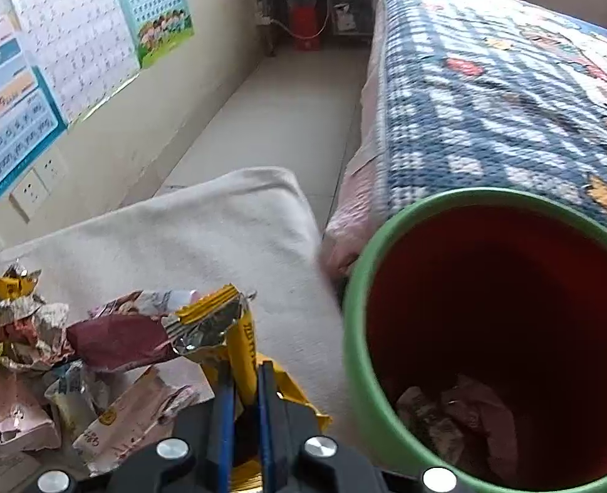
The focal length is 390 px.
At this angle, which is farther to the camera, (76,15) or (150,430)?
(76,15)

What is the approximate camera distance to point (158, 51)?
1.136 m

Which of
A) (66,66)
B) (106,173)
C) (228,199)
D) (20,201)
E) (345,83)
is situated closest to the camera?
(228,199)

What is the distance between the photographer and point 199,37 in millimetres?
1379

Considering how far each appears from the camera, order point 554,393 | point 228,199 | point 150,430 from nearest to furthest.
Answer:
point 150,430
point 554,393
point 228,199

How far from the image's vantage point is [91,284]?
0.359m

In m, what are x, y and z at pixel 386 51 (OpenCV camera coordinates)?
(0.180, -0.394, 0.702)

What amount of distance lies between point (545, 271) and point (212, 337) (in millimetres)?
307

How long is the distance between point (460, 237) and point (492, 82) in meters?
0.405

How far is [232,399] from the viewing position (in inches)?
3.75

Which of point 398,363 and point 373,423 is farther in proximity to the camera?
point 398,363

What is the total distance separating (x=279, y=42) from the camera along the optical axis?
81.61 inches

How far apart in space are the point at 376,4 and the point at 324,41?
0.639m

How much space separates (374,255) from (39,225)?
84.4 centimetres

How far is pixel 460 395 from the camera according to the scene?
0.361 metres

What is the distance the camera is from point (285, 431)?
0.273 feet

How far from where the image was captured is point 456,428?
32.9 centimetres

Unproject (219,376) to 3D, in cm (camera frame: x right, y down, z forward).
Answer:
(-2.4, 3.8, 10.8)

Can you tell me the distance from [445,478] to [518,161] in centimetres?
39.7

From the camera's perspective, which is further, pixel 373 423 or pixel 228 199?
pixel 228 199

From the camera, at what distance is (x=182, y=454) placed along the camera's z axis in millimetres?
69

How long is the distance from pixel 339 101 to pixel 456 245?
1.410 meters

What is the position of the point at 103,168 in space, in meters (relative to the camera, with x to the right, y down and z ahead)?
(-0.558, -0.232, 0.978)
